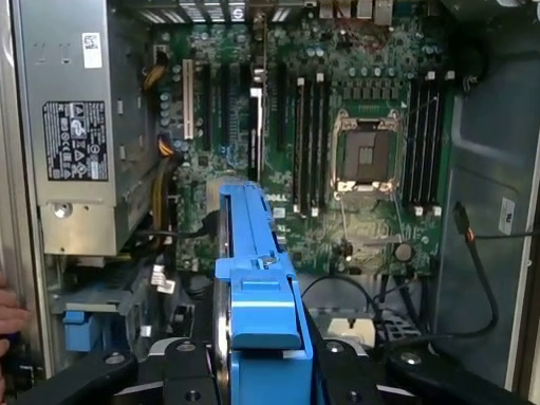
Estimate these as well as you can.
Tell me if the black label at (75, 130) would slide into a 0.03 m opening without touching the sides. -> No.
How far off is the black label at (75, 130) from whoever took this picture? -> 0.328 m.
